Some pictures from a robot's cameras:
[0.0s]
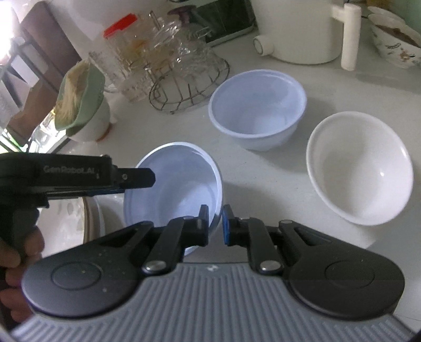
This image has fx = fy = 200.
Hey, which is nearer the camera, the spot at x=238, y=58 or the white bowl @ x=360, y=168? the white bowl @ x=360, y=168
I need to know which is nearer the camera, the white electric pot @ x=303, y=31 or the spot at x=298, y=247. the spot at x=298, y=247
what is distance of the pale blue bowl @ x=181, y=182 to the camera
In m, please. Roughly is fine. 0.19 m
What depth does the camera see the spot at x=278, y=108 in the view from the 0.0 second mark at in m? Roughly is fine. 0.25 m
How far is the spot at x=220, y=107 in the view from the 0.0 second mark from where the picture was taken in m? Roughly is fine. 0.24 m
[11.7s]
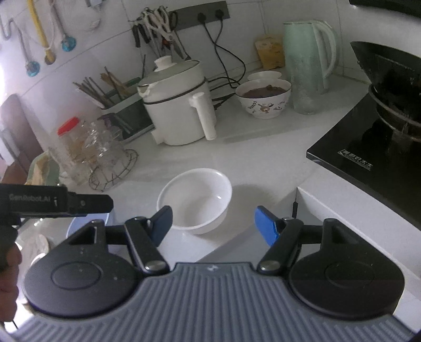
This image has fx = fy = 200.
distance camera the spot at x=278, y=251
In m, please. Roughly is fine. 0.06 m
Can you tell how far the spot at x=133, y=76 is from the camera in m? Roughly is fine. 0.59 m
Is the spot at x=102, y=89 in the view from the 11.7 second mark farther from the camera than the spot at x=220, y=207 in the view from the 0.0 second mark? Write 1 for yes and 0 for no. 1
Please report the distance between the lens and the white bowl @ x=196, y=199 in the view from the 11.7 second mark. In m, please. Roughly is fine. 0.33 m
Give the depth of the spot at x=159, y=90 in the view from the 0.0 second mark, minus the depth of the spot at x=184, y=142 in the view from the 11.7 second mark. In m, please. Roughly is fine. -0.11 m
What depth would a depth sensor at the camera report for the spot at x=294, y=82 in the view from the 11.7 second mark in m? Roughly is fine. 0.44 m
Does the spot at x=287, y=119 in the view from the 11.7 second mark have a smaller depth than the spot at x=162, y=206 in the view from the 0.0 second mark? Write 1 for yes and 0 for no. 0
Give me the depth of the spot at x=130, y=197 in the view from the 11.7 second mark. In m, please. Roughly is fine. 0.38 m
